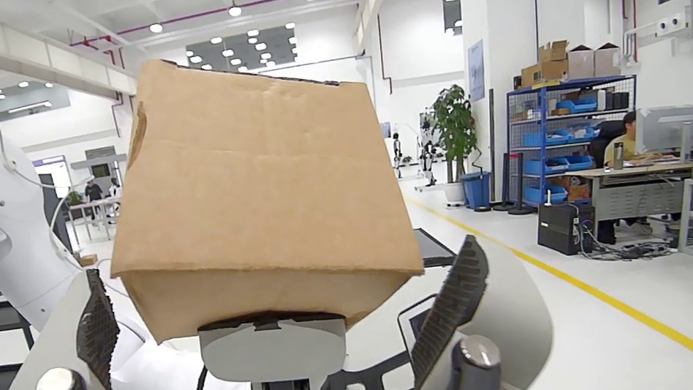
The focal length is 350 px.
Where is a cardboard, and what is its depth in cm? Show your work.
Pixel: (263, 197)
Endpoints: (122, 197), (411, 229)
Apparent size = √((411 - 122)² + (229 - 197)²) = 291 px
Physical size ≈ 7.7 cm
Depth = focal length · physical size / apparent size = 350 · 7.7 / 291 = 9.3 cm
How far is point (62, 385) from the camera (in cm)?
7.5
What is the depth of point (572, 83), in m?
3.741
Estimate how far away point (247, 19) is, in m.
6.658
